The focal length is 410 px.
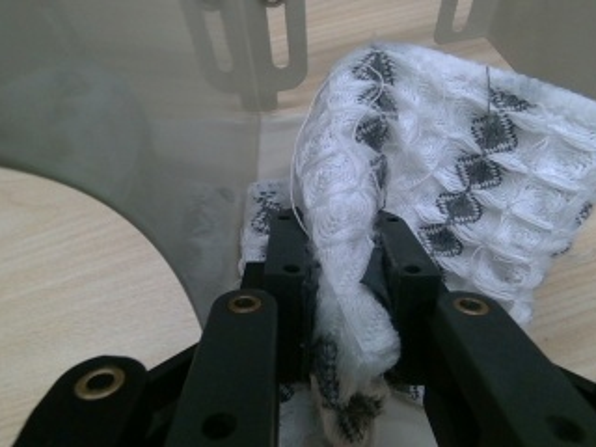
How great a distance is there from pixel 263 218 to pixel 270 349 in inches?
2.65

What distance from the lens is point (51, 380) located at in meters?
0.121

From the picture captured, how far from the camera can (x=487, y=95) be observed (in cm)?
10.3

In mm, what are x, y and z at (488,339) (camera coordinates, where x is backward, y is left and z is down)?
(-63, -30, 18)

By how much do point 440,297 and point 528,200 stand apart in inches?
1.68

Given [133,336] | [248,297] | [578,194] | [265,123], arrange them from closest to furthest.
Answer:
[248,297] < [578,194] < [133,336] < [265,123]

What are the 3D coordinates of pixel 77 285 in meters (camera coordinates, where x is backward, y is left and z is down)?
(-0.139, 0.076, 0.022)

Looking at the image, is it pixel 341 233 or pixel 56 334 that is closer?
pixel 341 233

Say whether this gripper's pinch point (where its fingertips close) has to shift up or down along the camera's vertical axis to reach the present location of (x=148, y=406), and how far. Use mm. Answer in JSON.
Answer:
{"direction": "down", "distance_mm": 20}

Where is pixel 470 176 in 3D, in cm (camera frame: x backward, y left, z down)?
(-10.6, -4.6, -1.3)

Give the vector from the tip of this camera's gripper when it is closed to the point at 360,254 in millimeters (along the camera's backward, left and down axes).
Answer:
(26, -3, -1)

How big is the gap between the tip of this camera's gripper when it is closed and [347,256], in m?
0.026

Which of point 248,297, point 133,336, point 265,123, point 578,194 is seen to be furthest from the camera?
point 265,123

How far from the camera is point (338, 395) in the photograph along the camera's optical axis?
78mm

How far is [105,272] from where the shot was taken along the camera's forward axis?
142 mm

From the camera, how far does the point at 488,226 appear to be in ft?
0.336

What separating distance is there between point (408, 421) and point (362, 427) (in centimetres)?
1.4

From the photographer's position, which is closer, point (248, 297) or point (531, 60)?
point (248, 297)

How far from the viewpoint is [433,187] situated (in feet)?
0.360

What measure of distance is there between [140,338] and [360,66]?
10.5 centimetres

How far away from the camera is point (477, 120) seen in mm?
105

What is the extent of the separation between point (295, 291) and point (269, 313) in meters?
0.011

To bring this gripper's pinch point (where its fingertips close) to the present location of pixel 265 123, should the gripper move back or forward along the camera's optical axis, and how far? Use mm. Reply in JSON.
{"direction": "forward", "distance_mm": 68}

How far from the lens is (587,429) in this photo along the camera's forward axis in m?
0.046

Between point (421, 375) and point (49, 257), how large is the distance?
5.28 inches

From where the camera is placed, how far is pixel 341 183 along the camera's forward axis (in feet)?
0.311

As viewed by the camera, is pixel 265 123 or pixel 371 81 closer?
pixel 371 81
